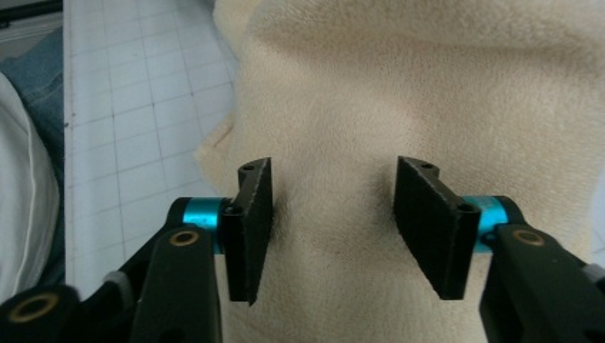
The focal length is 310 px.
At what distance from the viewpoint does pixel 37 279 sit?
8.49 inches

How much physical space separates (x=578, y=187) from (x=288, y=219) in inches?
5.07

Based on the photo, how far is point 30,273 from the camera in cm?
21.1

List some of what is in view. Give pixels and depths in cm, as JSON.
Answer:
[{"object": "towel", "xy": [428, 86], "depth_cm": 14.2}]

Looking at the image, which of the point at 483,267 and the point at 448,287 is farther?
the point at 483,267

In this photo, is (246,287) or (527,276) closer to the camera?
(527,276)

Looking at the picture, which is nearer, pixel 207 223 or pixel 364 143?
pixel 207 223

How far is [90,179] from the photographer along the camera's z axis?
161 millimetres

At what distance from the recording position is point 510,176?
12.4cm

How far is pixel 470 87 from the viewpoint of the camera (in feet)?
0.435

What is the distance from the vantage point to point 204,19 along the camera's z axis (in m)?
0.214

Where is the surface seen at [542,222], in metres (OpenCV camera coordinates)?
(0.098, 0.021, 0.126)

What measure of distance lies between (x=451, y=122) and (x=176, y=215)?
0.387ft

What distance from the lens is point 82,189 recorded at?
0.521 ft

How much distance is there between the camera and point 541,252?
6.1 centimetres

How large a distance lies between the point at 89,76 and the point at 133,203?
98mm

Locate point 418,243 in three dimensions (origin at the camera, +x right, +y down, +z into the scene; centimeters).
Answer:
(3.3, 2.1, 8.8)

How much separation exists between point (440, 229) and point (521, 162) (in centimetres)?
8.0
